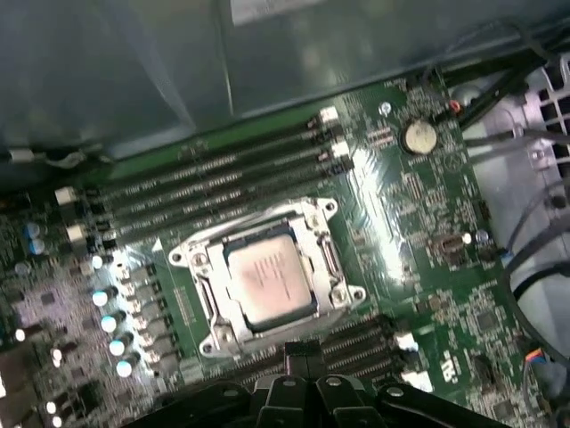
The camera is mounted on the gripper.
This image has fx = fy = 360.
- Which one's nearer, the point at (x=169, y=401) or the point at (x=482, y=160)?
= point at (x=169, y=401)
- Please report the distance between the lens and the point at (x=354, y=90). (in inches) Digits only.
= 8.5
- Of the point at (x=535, y=105) and the point at (x=191, y=235), which is a longer way from the camera?
= point at (x=535, y=105)
- What's the distance from my viewpoint to the point at (x=166, y=49)? (in inches) Digits only.
= 4.4
- depth from camera for the point at (x=321, y=53)
(in inches) Digits only.
= 6.0
